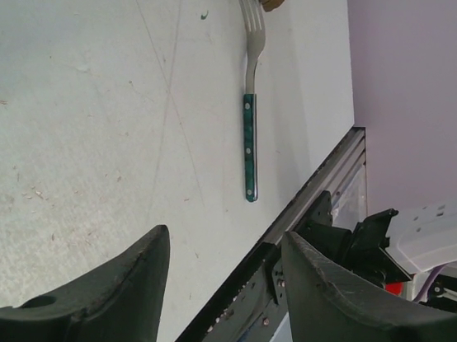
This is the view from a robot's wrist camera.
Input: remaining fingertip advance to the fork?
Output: I'd say 25.7 centimeters.
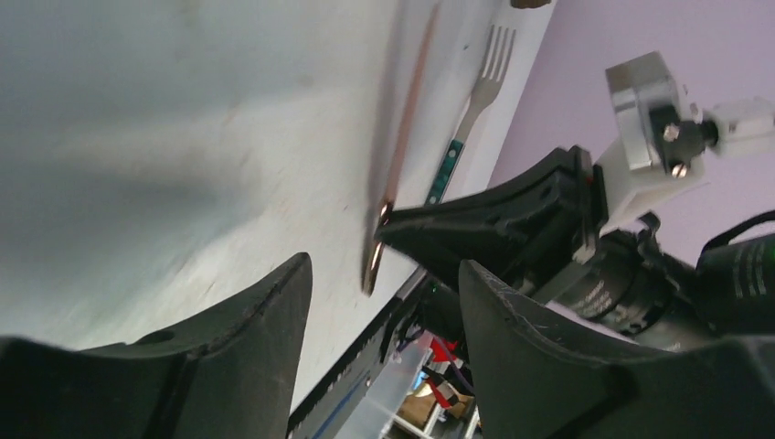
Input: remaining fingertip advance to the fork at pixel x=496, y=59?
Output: I'd say 24.3 centimeters.
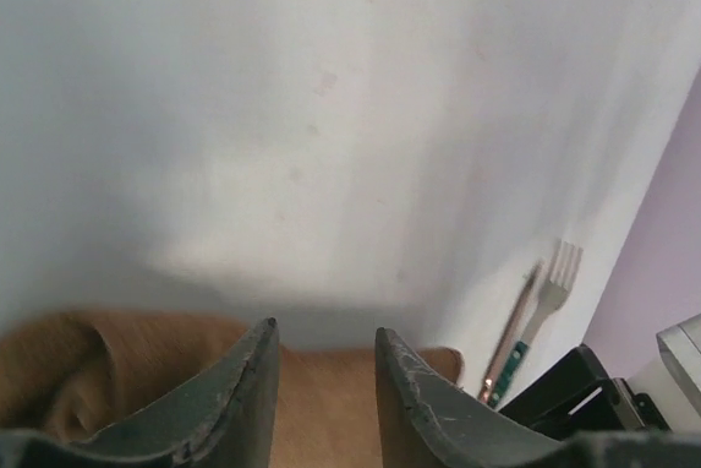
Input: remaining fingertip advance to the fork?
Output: I'd say 20.5 centimeters.
